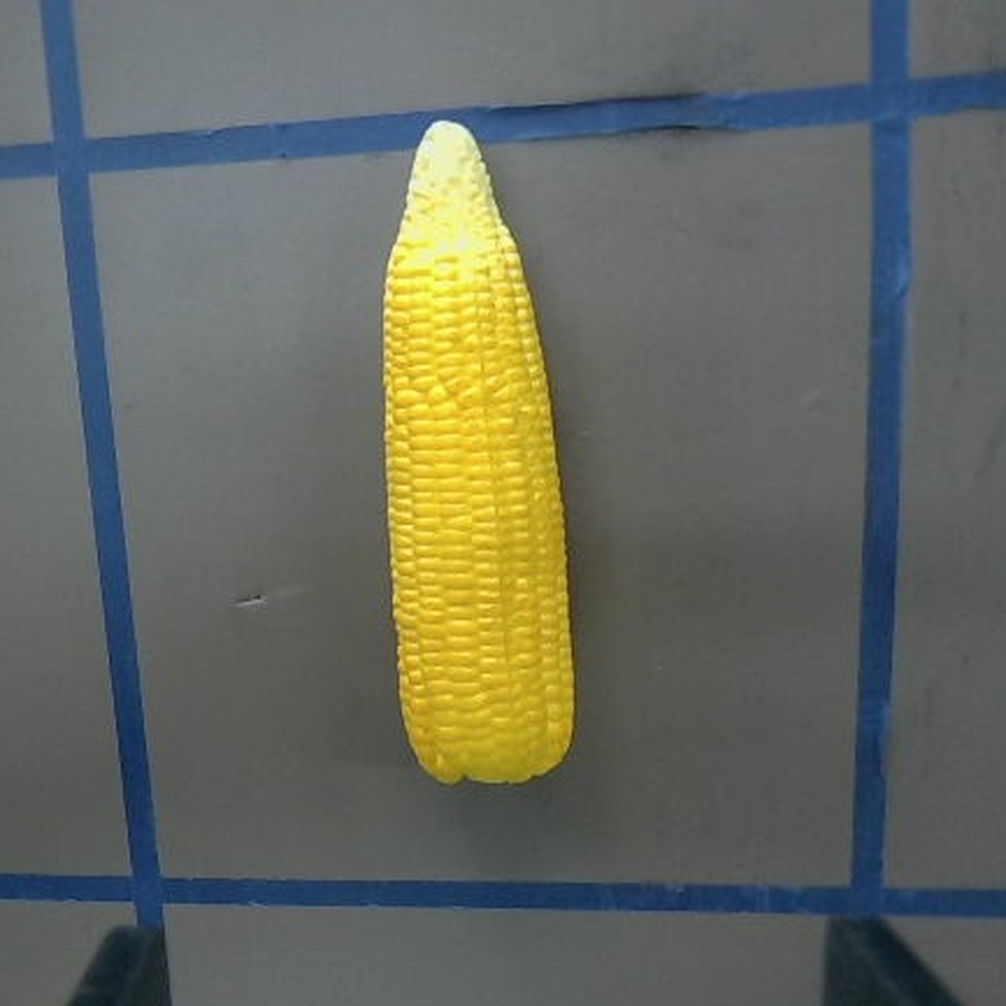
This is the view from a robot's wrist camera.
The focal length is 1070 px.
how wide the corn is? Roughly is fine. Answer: 47 millimetres.
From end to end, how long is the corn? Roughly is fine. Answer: 183 millimetres.
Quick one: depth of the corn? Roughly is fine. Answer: 287 millimetres.
